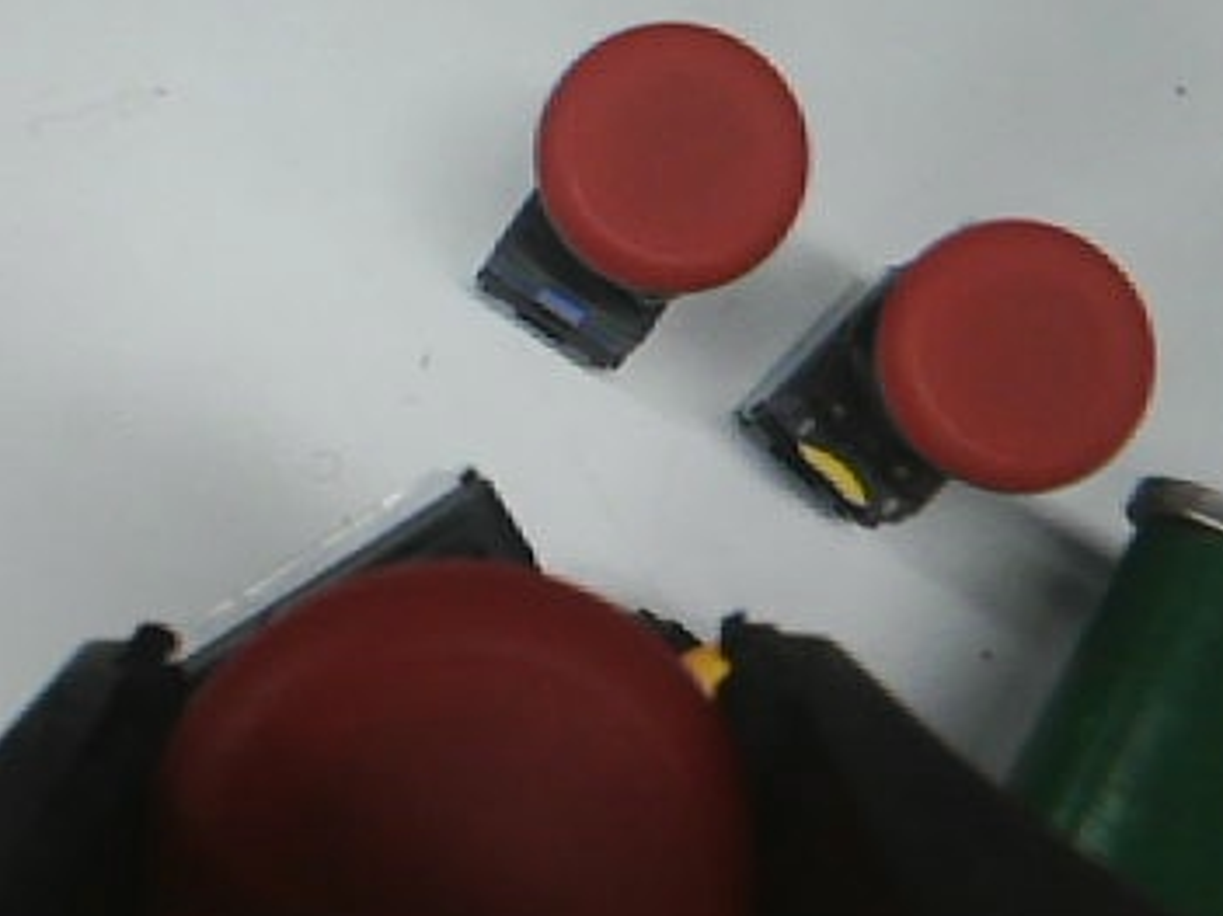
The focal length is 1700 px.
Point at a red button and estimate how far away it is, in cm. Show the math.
Position in the image: (674, 141)
Edges: (577, 63), (767, 253)
Span in the image = √((767 − 577)² + (253 − 63)²) = 269 px
Real span ≈ 3.7 cm
Depth = focal length × real span ÷ span in the image = 1700 × 3.7 ÷ 269 = 23.4 cm
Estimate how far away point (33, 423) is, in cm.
29.6
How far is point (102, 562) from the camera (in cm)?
29.4
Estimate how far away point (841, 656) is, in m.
0.117
